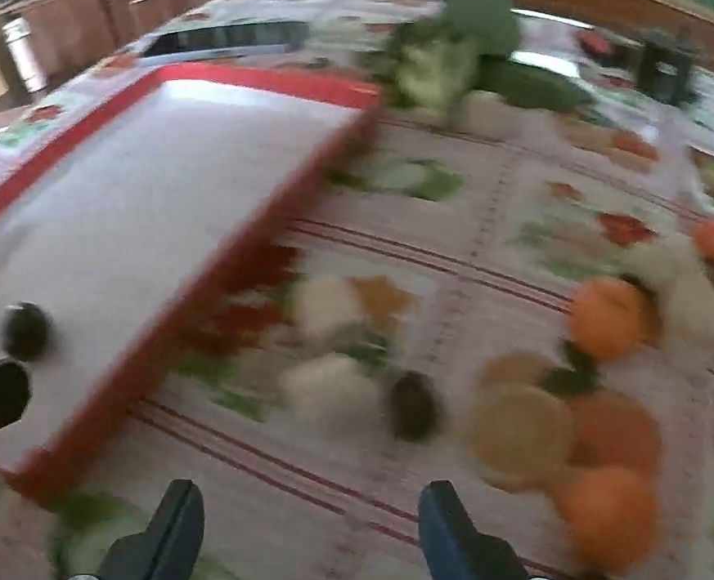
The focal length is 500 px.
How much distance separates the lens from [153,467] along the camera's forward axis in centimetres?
17.4

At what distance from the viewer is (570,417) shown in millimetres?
186

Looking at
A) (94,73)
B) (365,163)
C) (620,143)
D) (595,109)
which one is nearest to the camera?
(365,163)

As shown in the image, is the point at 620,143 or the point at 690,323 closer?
the point at 690,323

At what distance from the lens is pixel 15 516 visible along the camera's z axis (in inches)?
6.14

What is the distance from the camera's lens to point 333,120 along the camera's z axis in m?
0.33

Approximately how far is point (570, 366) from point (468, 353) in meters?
0.05

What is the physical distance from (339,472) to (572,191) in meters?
0.22

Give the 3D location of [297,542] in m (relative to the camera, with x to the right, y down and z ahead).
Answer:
(-0.019, 0.086, 0.156)

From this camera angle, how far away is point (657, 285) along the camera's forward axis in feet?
0.68

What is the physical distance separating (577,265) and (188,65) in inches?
12.59

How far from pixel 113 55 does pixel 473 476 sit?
552mm

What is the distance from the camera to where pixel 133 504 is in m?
0.16

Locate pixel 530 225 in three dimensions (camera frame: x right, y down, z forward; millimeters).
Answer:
(94, -36, 261)

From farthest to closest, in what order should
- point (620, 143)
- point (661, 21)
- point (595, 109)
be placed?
point (661, 21) > point (595, 109) > point (620, 143)

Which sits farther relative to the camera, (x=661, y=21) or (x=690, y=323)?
(x=661, y=21)

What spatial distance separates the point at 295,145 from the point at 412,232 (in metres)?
0.11

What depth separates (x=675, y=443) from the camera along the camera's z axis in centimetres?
17.5

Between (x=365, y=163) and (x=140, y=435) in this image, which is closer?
(x=140, y=435)

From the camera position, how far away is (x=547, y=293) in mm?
229

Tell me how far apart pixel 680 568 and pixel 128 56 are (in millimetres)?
615

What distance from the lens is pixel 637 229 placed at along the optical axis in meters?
0.26

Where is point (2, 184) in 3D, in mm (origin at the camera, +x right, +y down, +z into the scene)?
(-238, -82, 278)
